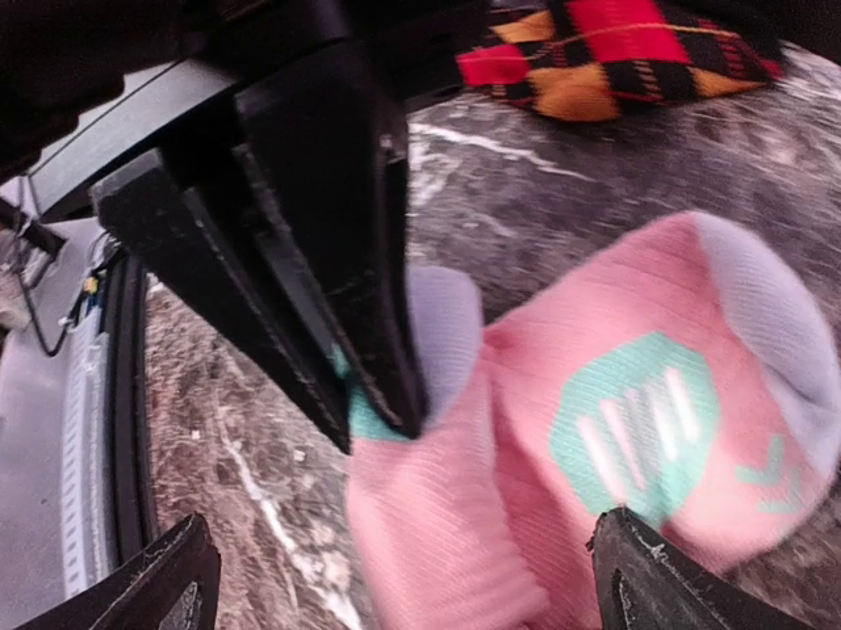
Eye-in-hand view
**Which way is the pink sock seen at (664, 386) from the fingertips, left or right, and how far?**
Right: 60 millimetres.

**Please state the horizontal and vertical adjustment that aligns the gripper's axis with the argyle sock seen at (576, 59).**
Right: 68 millimetres, then up: 115 millimetres.

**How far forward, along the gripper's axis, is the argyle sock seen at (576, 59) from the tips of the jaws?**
~125 millimetres.

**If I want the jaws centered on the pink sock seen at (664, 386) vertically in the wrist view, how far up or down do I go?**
Up: 31 millimetres.

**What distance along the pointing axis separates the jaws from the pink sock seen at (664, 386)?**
~16 millimetres.

